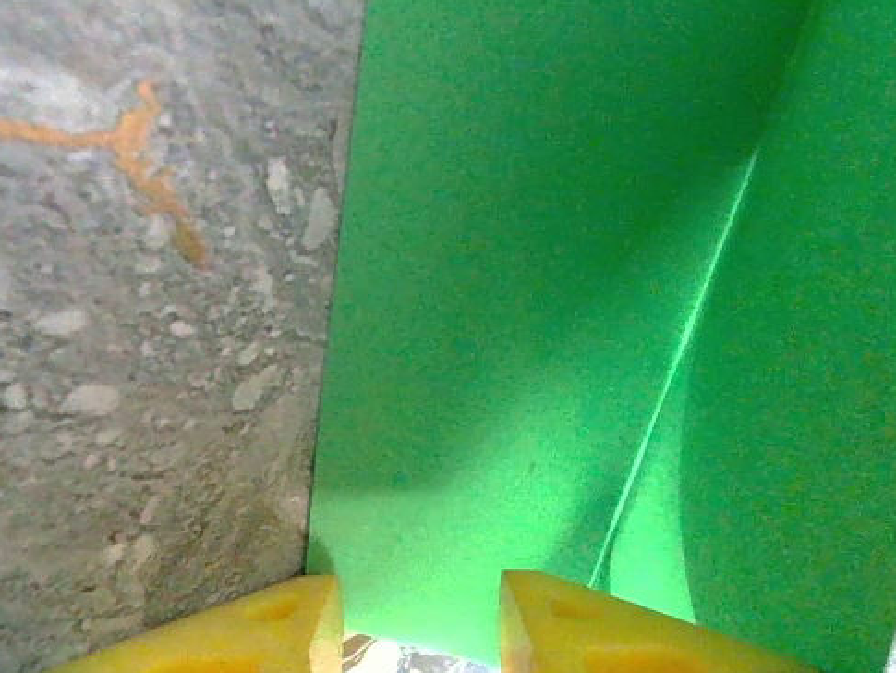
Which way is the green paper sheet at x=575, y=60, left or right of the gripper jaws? Right.
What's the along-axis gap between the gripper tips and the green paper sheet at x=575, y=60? ~1.2 cm.
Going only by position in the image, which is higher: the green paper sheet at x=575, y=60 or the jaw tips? The green paper sheet at x=575, y=60.
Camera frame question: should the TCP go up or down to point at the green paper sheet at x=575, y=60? Up.
